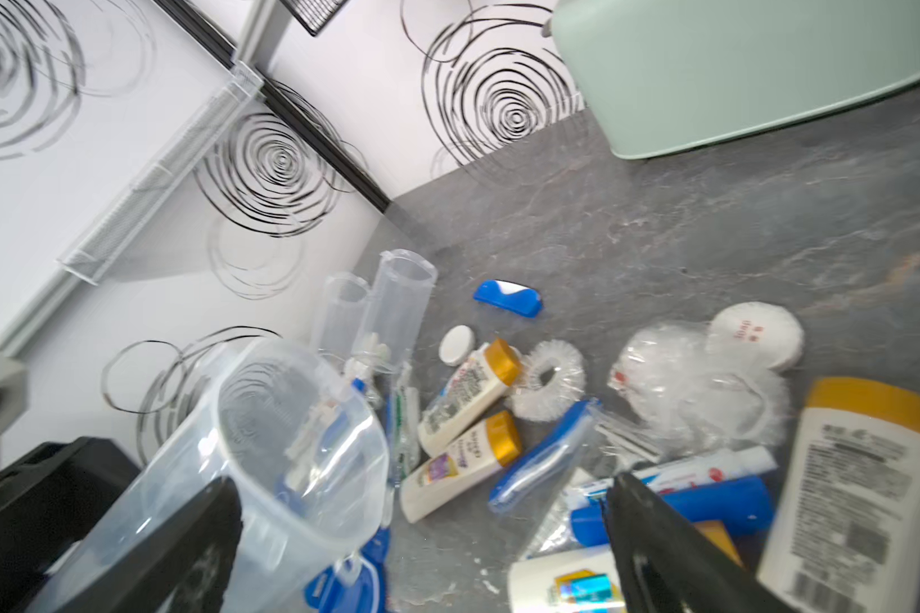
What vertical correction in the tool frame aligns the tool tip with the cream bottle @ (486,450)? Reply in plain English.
For the arm to point straight at the cream bottle @ (486,450), its up/down shift in the gripper frame is 16.1 cm down.
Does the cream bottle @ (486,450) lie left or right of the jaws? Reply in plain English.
With the gripper as reference, the cream bottle @ (486,450) sits to the right.
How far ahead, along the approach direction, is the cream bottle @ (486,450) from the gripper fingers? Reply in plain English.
To be level with the cream bottle @ (486,450), the gripper must still advance 15.0 cm.
